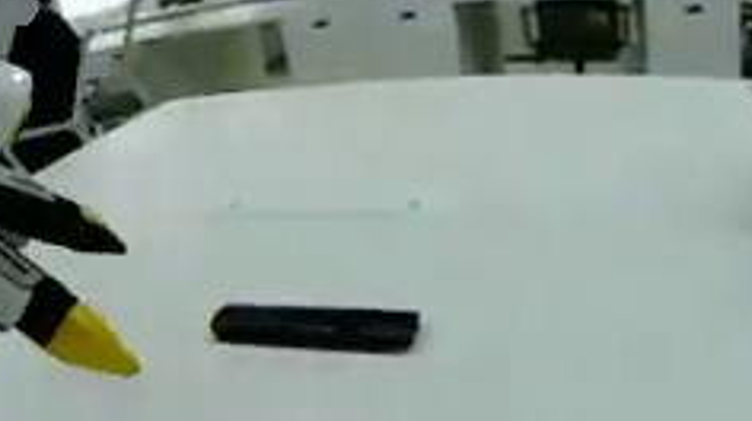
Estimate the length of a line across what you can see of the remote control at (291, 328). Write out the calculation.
True size ≈ 15.0 cm
Edge pixels: (211, 326), (418, 332)
Apparent size = √((418 - 211)² + (332 - 326)²) = 207 px
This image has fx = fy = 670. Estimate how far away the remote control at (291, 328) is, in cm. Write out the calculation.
Depth = focal length × true size / apparent size = 670 × 15.0 / 207 = 48.6 cm
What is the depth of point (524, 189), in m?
0.63
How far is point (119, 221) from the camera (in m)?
0.75
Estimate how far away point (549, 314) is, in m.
0.44
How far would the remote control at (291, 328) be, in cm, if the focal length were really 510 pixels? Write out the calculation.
Depth = focal length × true size / apparent size = 510 × 15.0 / 207 = 37.0 cm
